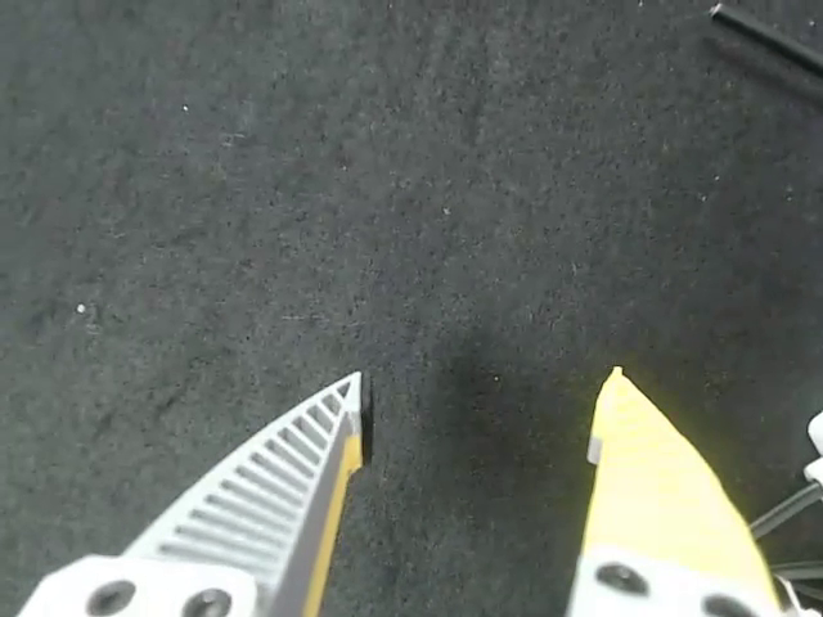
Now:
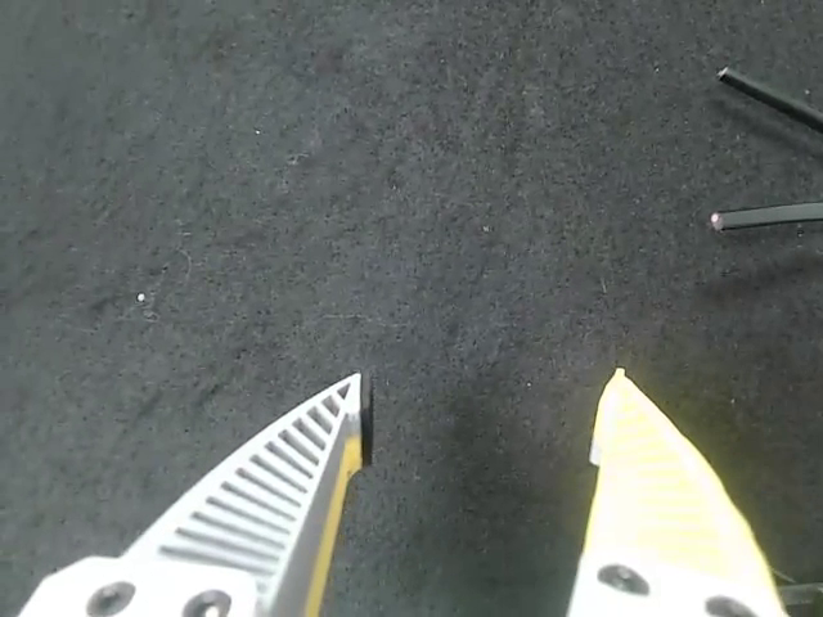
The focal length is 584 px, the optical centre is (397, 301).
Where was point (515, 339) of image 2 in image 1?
[479, 332]
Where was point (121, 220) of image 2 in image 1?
[46, 222]
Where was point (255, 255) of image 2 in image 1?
[197, 254]
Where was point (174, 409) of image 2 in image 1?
[131, 424]
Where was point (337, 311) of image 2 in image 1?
[291, 312]
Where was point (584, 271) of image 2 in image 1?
[553, 253]
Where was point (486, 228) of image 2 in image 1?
[446, 209]
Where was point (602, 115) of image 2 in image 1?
[576, 64]
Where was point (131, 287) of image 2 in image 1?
[69, 297]
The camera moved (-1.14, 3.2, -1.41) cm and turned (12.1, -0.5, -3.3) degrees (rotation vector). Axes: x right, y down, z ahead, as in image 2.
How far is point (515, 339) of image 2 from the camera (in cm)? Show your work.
In image 1: (479, 332)
Lens distortion: small
Corrected for the turn = (479, 332) rotated by (-12.1, 0.5, 3.3) degrees = (482, 464)
Disparity in y = 464 - 339 = 125 px
Pixels from centre = 464 - 301 = 163 px
Depth = (focal length * move down - pixels from centre * move ahead) / disparity = (584 * 3.2 - 163 * (-1.41)) / 125 = (1868.8 - (-229.83)) / 125 = 2098.63 / 125 = 16.8 cm
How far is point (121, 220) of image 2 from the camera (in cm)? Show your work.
In image 1: (46, 222)
Lens distortion: small
Corrected for the turn = (46, 222) rotated by (-12.1, 0.5, 3.3) degrees = (58, 326)
Disparity in y = 326 - 220 = 106 px
Pixels from centre = 326 - 301 = 25 px
Depth = (focal length * move down - pixels from centre * move ahead) / disparity = (584 * 3.2 - 25 * (-1.41)) / 106 = (1868.8 - (-35.25)) / 106 = 1904.05 / 106 = 18.0 cm
